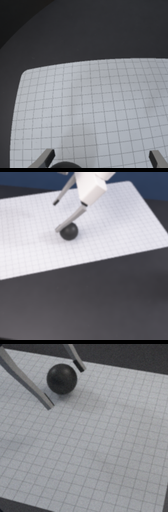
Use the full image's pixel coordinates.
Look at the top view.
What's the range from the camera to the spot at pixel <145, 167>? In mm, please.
162 millimeters.
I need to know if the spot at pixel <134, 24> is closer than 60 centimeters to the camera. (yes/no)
Yes.
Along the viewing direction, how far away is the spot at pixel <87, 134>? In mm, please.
203 millimeters.
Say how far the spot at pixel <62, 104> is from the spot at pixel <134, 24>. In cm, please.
29.8 centimeters.
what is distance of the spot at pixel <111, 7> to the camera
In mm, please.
434 millimeters.
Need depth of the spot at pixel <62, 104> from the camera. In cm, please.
23.9 centimeters.
